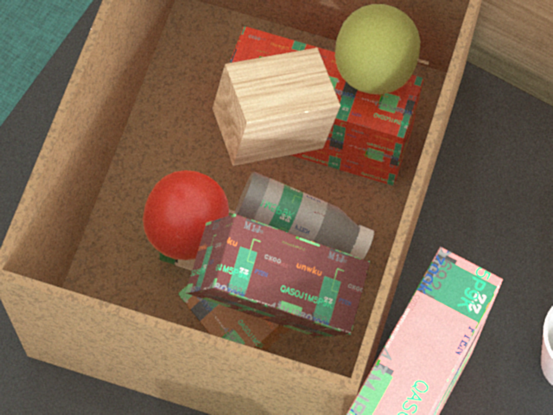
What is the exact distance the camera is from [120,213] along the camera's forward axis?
151.4cm

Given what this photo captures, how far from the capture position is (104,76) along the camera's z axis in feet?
4.614

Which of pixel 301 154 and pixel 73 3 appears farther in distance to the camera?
pixel 73 3

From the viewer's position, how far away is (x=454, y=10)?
1460mm

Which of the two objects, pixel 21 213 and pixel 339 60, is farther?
pixel 339 60

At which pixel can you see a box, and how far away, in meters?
(278,277), 1.297 meters

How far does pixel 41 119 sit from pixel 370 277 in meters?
0.352

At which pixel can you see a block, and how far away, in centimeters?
(275, 105), 135.7 centimeters

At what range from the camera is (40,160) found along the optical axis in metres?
1.297

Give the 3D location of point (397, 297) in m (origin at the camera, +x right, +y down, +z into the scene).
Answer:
(0.112, 0.083, 1.488)

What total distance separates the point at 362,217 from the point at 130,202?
219 mm

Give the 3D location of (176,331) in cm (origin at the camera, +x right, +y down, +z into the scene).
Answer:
(-7.7, 9.6, 124.4)

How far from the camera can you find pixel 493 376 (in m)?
1.461

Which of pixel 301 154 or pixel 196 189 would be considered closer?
pixel 196 189

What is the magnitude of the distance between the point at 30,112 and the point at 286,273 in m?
0.382

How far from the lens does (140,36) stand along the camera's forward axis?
4.908ft

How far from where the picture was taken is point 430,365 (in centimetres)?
124.9

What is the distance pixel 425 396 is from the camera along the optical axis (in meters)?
1.240
